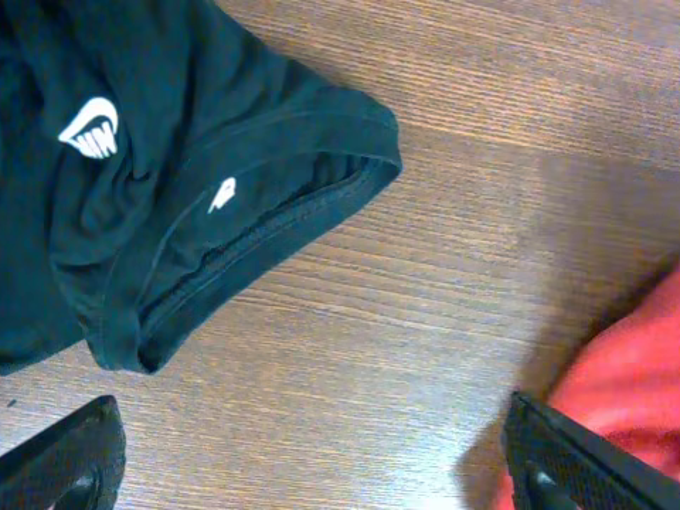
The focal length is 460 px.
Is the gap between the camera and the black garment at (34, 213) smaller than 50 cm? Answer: yes
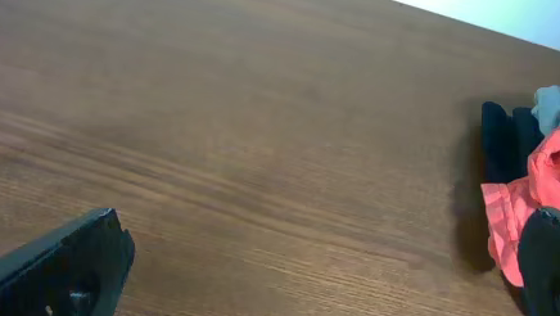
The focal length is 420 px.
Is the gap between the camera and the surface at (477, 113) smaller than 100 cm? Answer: yes
